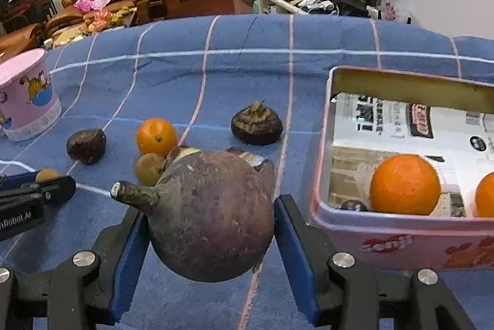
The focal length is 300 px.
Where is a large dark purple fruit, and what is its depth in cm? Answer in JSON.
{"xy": [208, 209], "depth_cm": 8.7}
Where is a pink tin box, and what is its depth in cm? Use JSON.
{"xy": [403, 242], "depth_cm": 11.9}
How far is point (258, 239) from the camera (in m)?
0.09
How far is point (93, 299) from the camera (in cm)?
6.1
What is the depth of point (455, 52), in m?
0.22
